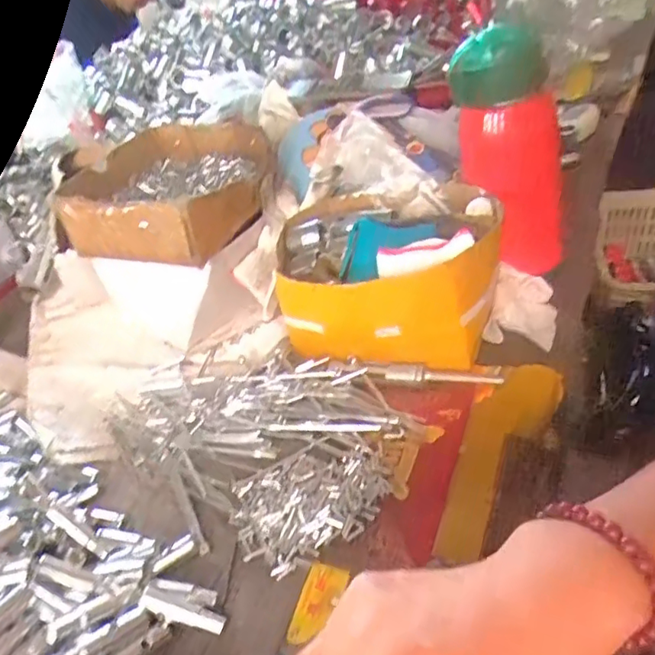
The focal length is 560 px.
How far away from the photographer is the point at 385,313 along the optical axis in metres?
0.411

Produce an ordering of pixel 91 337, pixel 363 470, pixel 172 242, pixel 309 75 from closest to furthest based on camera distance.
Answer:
pixel 363 470 < pixel 172 242 < pixel 91 337 < pixel 309 75

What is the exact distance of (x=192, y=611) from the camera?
319mm

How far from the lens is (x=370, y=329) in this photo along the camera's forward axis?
0.425 metres

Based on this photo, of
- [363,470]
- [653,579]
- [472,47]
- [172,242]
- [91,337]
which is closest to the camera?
[653,579]

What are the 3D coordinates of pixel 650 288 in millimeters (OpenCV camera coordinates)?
(528, -64, 921)

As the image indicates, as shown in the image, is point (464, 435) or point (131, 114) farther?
point (131, 114)

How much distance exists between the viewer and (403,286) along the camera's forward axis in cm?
39.1

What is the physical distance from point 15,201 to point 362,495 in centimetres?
65.7

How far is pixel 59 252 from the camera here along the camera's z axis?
57.6 cm

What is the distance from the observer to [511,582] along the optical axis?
23.1 cm

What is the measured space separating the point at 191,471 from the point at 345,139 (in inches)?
12.59

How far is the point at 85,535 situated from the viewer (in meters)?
0.372

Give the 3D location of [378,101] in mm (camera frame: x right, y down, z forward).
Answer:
(61, -271, 677)

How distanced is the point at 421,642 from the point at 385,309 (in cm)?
24.0

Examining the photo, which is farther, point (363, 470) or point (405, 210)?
point (405, 210)

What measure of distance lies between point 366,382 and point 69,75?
2.109 ft

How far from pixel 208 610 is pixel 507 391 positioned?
242mm

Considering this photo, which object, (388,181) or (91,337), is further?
(91,337)

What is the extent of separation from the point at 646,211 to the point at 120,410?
3.686 feet

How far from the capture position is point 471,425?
1.285 feet

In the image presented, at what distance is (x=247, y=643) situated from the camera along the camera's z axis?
0.311 meters

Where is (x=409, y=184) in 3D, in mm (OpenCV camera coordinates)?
(71, -124, 490)
